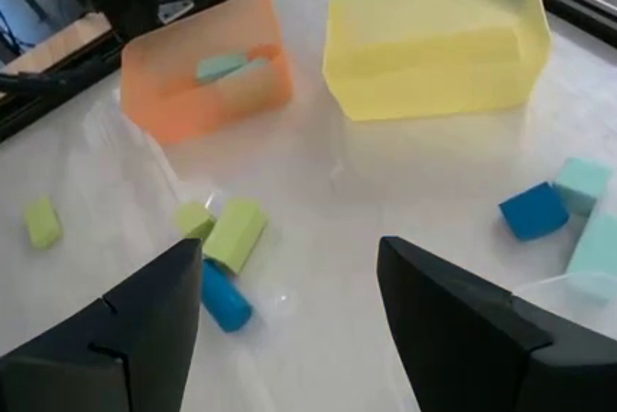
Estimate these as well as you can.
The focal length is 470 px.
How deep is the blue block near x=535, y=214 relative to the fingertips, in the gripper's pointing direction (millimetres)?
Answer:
Estimated 220 mm.
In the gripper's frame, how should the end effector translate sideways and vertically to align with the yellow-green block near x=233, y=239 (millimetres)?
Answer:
Go 32 mm to the left and 133 mm down.
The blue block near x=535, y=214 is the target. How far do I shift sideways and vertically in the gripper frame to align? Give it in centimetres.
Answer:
The in-plane displacement from the gripper axis to the blue block near x=535, y=214 amounts to 19.6 cm to the right and 8.6 cm down.
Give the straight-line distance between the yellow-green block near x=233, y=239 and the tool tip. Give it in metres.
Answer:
The yellow-green block near x=233, y=239 is 0.305 m away.
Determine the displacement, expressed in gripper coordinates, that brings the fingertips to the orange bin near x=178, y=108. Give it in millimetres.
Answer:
In the gripper's own frame, the offset from the fingertips to the orange bin near x=178, y=108 is 95 mm to the left, 43 mm down and 396 mm forward.
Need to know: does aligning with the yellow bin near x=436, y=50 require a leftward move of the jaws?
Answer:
no
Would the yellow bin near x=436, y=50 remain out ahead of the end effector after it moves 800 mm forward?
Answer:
no
